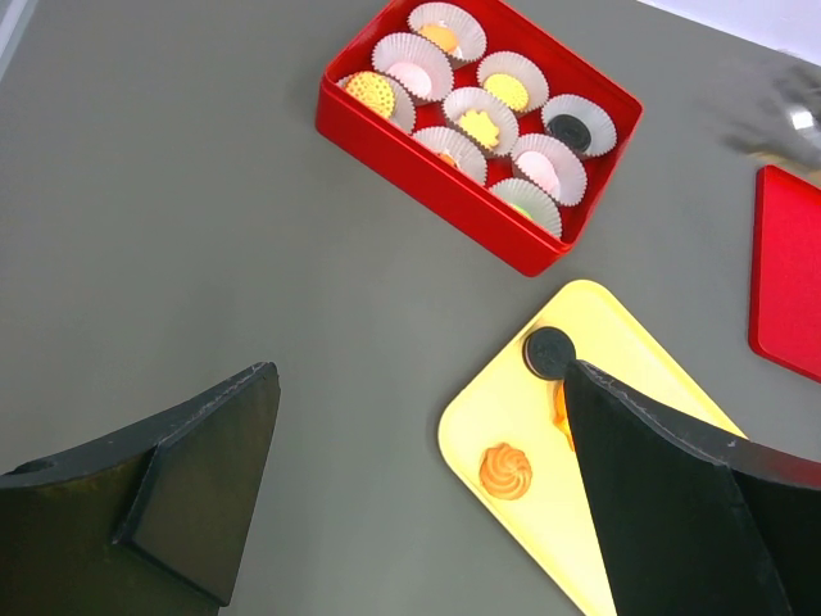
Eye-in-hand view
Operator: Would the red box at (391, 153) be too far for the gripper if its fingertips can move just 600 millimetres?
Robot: no
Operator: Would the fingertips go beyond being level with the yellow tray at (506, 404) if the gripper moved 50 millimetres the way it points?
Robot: no
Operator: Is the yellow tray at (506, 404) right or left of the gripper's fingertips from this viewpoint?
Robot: right
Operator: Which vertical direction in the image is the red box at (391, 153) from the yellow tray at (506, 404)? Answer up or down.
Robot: up
